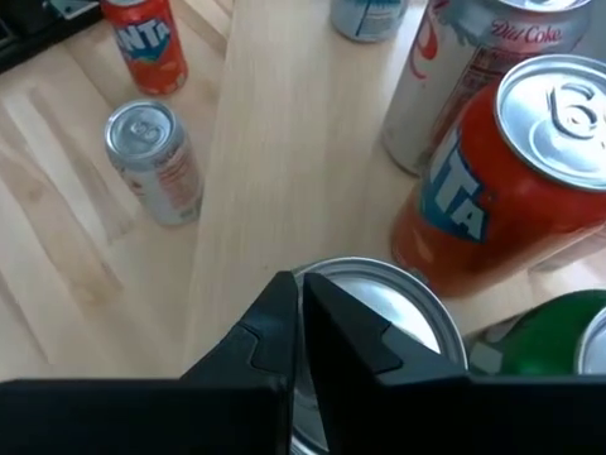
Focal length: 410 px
How far is the Diet Coke can at 472,51 from me, looking through this camera in centimeters? Answer: Approx. 17.6cm.
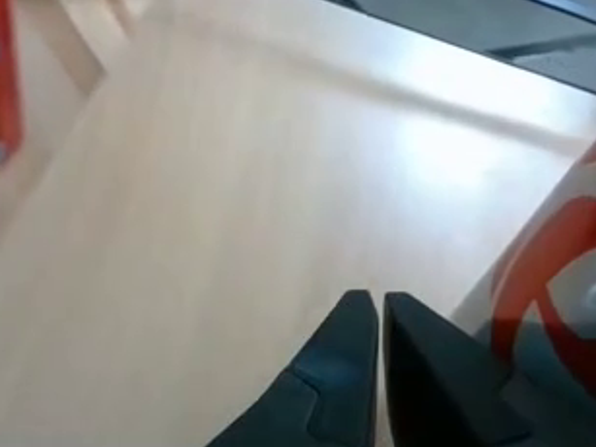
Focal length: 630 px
How far is the surface at 94,84 from me, looking through this camera in centimeters? Answer: Approx. 41.0cm.
